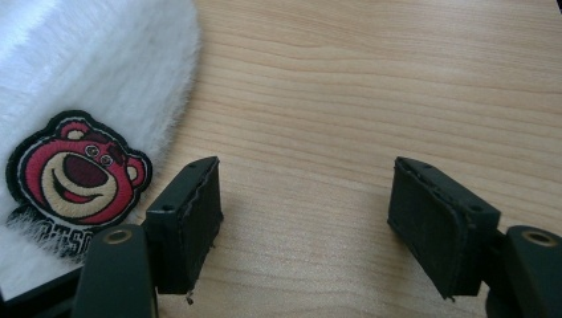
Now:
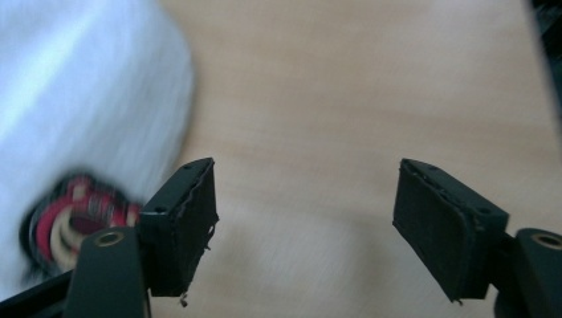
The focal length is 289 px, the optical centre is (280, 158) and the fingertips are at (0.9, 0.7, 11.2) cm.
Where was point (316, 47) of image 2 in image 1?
[326, 12]
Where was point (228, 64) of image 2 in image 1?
[235, 26]
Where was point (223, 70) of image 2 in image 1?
[230, 32]
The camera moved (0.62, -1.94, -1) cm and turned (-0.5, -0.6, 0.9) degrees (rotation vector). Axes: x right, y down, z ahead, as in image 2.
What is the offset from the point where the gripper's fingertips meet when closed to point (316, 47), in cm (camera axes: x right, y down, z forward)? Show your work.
In image 1: (326, 12)
Lens distortion: small
Corrected for the turn = (326, 12) rotated by (0.5, 0.6, -0.9) degrees = (327, 8)
Parallax in y = 8 - 47 = -39 px
Pixels from centre = 8 - 158 = -150 px
Depth = (focal length · move down - pixels from centre · move ahead) / parallax = (289 · (-1.94) - (-150) · (-1)) / (-39) = (-560.66 - 150) / (-39) = -710.66 / (-39) = 18.2 cm
Right of the camera = (x - centre x) · depth / focal length = (316 - 280) · 18.2 / 289 = 2.3 cm
Down from the camera = (y - centre y) · depth / focal length = (47 - 158) · 18.2 / 289 = -7.0 cm
From the fingertips = (right, down, depth) - fingertips = (2.3, -7.0, 18.2) - (0.9, 0.7, 11.2) = (1.4, -7.7, 7.0) cm
Between the fingers? no
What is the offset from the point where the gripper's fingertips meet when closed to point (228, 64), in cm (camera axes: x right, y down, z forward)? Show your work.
In image 1: (235, 26)
Lens distortion: small
Corrected for the turn = (235, 26) rotated by (0.5, 0.6, -0.9) degrees = (236, 24)
Parallax in y = 24 - 64 = -40 px
Pixels from centre = 24 - 158 = -134 px
Depth = (focal length · move down - pixels from centre · move ahead) / parallax = (289 · (-1.94) - (-134) · (-1)) / (-40) = (-560.66 - 134) / (-40) = -694.66 / (-40) = 17.4 cm
Right of the camera = (x - centre x) · depth / focal length = (228 - 280) · 17.4 / 289 = -3.1 cm
Down from the camera = (y - centre y) · depth / focal length = (64 - 158) · 17.4 / 289 = -5.7 cm
From the fingertips = (right, down, depth) - fingertips = (-3.1, -5.7, 17.4) - (0.9, 0.7, 11.2) = (-4.0, -6.4, 6.2) cm
Between the fingers? no
